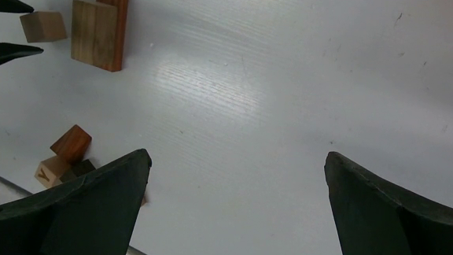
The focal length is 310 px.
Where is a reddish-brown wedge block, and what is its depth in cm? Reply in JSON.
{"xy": [71, 145], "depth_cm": 38.8}
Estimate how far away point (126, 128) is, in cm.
37.4
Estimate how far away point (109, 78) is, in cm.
36.2
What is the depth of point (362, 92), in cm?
27.7
